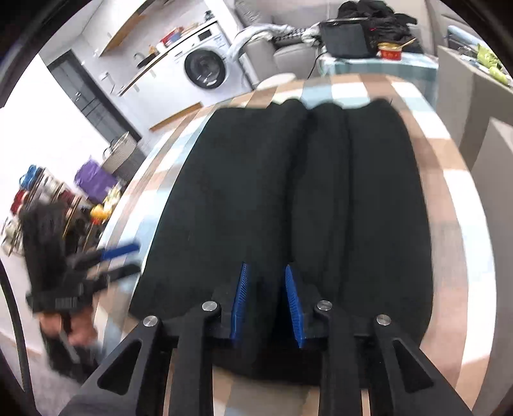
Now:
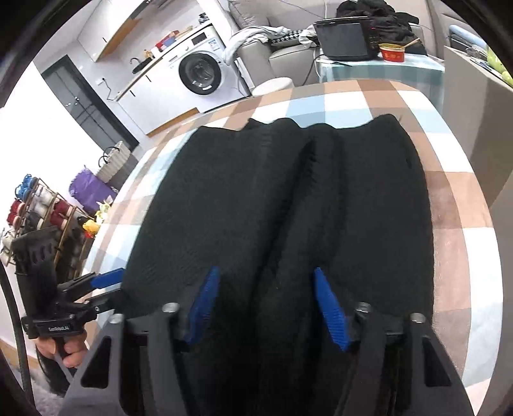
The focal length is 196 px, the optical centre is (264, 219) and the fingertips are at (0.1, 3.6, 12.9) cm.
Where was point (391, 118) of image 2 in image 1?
[381, 99]
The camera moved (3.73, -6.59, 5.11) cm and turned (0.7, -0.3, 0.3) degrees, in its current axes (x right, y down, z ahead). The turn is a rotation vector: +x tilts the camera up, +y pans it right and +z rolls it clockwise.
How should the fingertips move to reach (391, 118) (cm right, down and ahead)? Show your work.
Same point in image 1: (381, 99)
Lens distortion: too large to triangulate
Depth ≈ 15.8 cm
Right of the camera ≈ 13.7 cm
Down from the camera ≈ -10.9 cm
Offset = (right, down, depth) − fingertips = (13.7, -10.9, 15.8) − (0.1, 3.6, 12.9) = (13.6, -14.5, 2.9) cm
If I closed now, would that point be between the fingertips? no
